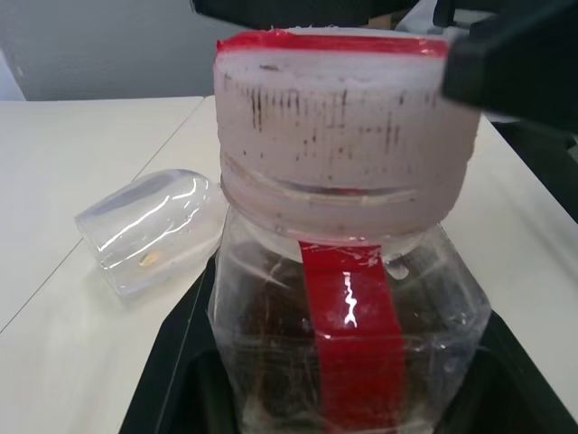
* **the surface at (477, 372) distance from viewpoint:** 0.063 meters.
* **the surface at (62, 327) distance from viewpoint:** 0.231 meters.
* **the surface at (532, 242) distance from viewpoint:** 0.272 meters.
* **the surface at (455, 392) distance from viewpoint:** 0.063 meters.
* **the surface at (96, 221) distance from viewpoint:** 0.225 meters.
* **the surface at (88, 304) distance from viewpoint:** 0.246 meters.
